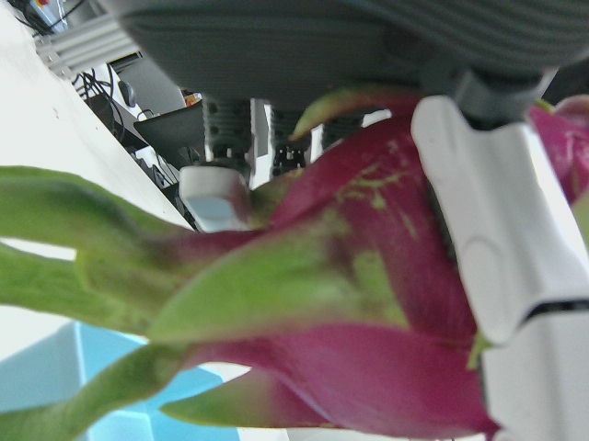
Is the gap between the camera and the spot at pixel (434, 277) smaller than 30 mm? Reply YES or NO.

NO

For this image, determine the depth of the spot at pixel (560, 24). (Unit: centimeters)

5.9

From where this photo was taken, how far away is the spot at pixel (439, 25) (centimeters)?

6.4

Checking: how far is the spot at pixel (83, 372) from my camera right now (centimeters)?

24.7

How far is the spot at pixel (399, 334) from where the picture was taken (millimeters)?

86

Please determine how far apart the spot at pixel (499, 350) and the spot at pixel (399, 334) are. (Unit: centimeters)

2.3

